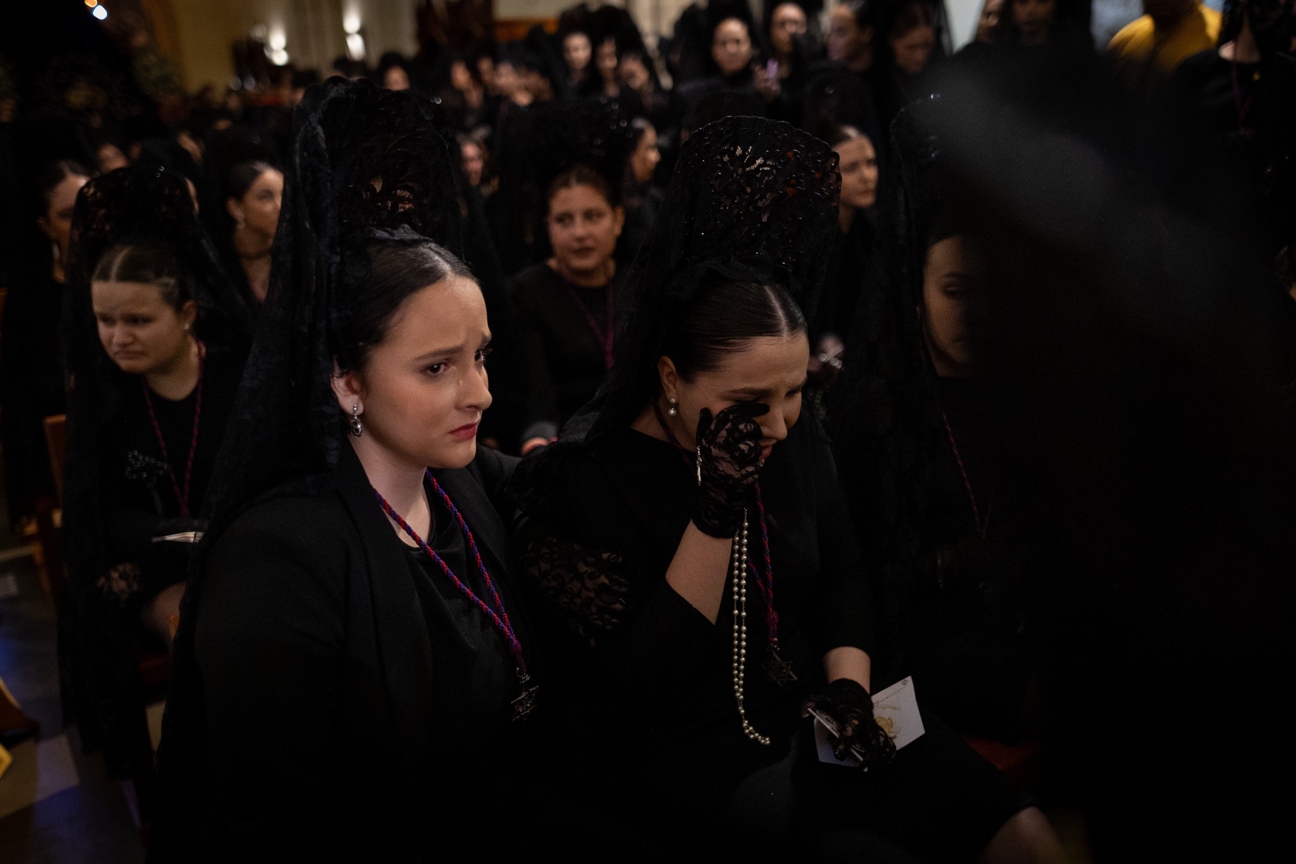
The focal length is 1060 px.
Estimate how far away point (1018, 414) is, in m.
0.557
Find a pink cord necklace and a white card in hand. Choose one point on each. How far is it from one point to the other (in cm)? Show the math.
Pink cord necklace: at (764, 583), depth ~ 107.8 cm
White card in hand: at (887, 718), depth ~ 103.7 cm
Difference across the image ~ 17.1 cm
Depth difference = 107.8 - 103.7 = 4.1 cm
Straight-line distance = sqrt(difference across the image**2 + depth difference**2) = sqrt(17.1**2 + 4.1**2) = 17.6 cm
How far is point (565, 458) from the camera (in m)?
1.075
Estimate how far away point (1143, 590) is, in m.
0.577
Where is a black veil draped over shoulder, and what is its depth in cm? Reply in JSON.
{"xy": [295, 343], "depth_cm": 86.0}
